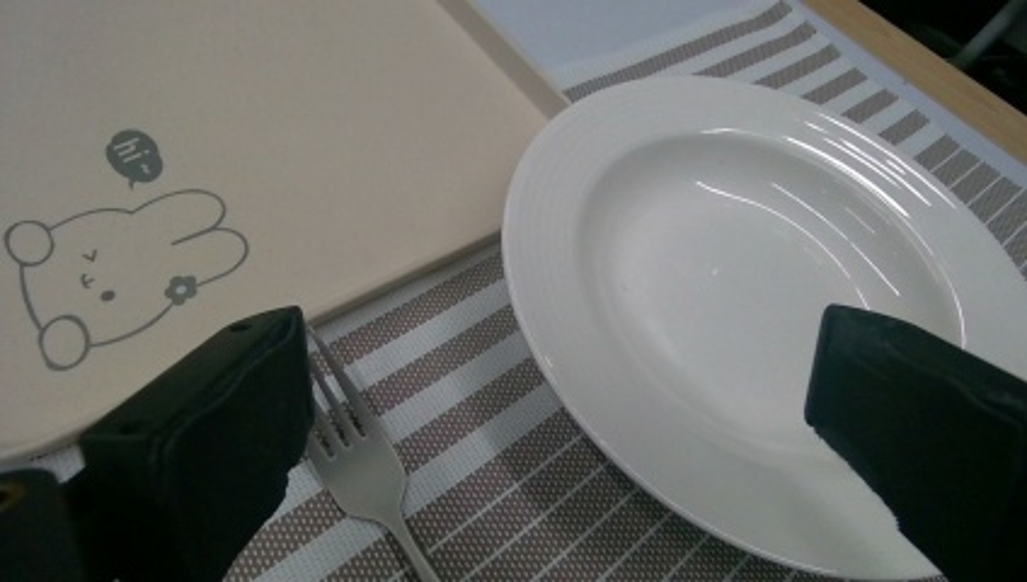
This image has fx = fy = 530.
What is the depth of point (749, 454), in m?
0.17
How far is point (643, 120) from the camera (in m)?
0.24
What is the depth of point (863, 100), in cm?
32.0
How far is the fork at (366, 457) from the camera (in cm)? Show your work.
True size ≈ 2.4 cm
Edges: (324, 481), (391, 444)
Size in the image = √((391 − 324)² + (481 − 444)²) = 77 px
Depth = focal length × true size / size in the image = 530 × 2.4 / 77 = 16.5 cm
